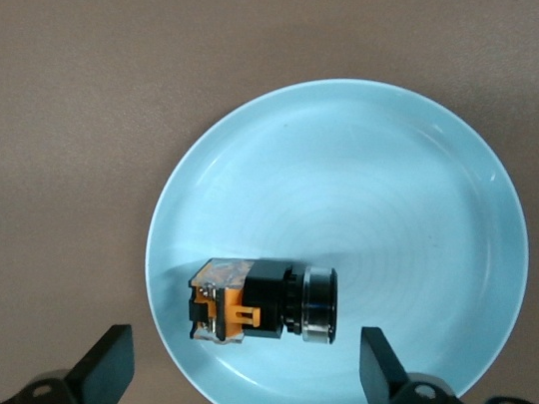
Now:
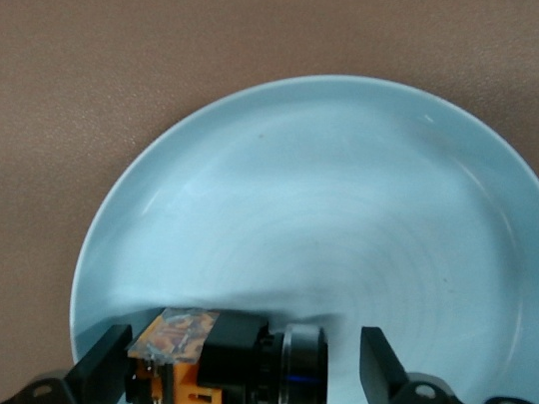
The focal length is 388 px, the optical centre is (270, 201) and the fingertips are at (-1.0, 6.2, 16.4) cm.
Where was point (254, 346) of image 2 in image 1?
[283, 279]
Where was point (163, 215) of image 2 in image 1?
[211, 187]
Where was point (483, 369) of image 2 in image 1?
[461, 307]
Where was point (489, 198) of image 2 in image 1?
[466, 176]
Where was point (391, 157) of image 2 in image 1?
[387, 142]
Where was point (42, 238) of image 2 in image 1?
[120, 206]
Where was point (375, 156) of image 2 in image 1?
[374, 141]
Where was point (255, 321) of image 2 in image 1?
[281, 265]
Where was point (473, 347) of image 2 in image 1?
[453, 290]
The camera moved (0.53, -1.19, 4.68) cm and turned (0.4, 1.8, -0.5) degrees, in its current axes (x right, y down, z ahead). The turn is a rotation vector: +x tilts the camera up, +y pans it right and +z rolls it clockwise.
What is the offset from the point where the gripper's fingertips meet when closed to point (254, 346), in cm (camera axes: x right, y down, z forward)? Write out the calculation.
In image 1: (283, 279)
Lens distortion: small
Corrected for the turn = (283, 279) rotated by (-0.4, -1.8, 0.5) degrees = (270, 282)
Shift in y = 282 - 346 = -64 px
Pixels from centre = 282 - 201 = 81 px
Depth = (focal length × move down - pixels from centre × move ahead) / shift = (388 × (-1.19) - 81 × 4.68) / (-64) = (-461.72 - 379.08) / (-64) = -840.8 / (-64) = 13.1 cm
Right of the camera = (x - centre x) × depth / focal length = (254 - 270) × 13.1 / 388 = -0.5 cm
Down from the camera = (y - centre y) × depth / focal length = (346 - 201) × 13.1 / 388 = 4.9 cm
From the fingertips = (right, down, depth) - fingertips = (-0.5, 4.9, 13.1) - (-1.0, 6.2, 16.4) = (0.5, -1.3, -3.3) cm
Between the fingers? maybe
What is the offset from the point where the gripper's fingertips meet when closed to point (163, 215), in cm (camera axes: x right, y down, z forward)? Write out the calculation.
In image 1: (211, 187)
Lens distortion: small
Corrected for the turn = (211, 187) rotated by (-0.4, -1.8, 0.5) degrees = (199, 189)
Shift in x = 199 - 163 = 36 px
Pixels from centre = 199 - 270 = -71 px
Depth = (focal length × move right - pixels from centre × move ahead) / shift = (388 × 0.53 - (-71) × 4.68) / 36 = (205.64 - (-332.28)) / 36 = 537.92 / 36 = 14.9 cm
Right of the camera = (x - centre x) × depth / focal length = (163 - 270) × 14.9 / 388 = -4.1 cm
Down from the camera = (y - centre y) × depth / focal length = (215 - 201) × 14.9 / 388 = 0.5 cm
From the fingertips = (right, down, depth) - fingertips = (-4.1, 0.5, 14.9) - (-1.0, 6.2, 16.4) = (-3.1, -5.7, -1.5) cm
Between the fingers? no
